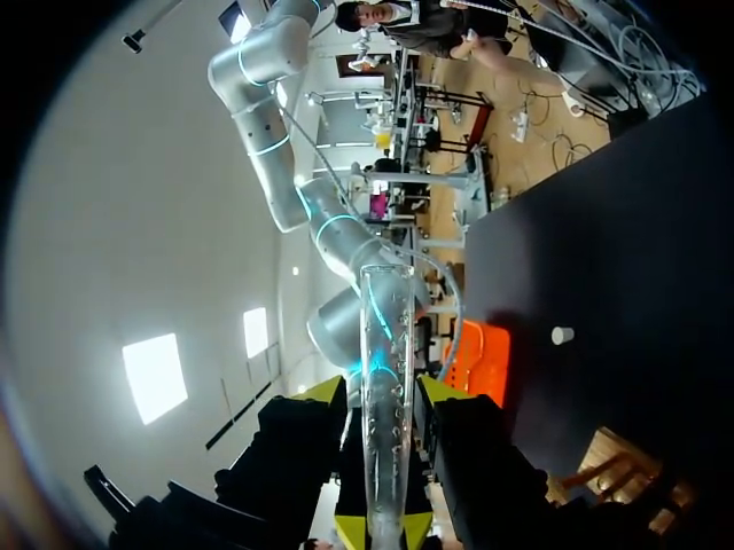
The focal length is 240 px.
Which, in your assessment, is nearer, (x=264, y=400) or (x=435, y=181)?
(x=435, y=181)

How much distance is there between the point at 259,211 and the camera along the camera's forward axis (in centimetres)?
307.4

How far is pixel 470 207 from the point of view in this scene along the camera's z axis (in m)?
2.111

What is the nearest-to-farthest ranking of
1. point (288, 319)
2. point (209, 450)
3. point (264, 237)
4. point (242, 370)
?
point (209, 450) < point (242, 370) < point (264, 237) < point (288, 319)

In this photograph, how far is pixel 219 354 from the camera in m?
2.113

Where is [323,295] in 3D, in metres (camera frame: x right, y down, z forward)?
(-1.208, 0.175, 5.260)

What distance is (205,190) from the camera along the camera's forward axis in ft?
5.987

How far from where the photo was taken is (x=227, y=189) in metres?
2.203

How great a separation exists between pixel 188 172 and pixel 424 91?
221.5 centimetres

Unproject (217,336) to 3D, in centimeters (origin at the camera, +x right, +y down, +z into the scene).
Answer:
(-169.1, 51.5, 210.8)

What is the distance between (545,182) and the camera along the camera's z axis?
27.7 cm

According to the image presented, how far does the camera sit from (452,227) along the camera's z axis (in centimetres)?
309.9

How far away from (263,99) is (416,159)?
5.142 meters

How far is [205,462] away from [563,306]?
2.771 m

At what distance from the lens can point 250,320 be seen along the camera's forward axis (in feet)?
9.195

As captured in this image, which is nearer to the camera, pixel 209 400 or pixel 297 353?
pixel 209 400

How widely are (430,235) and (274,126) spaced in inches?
166.98
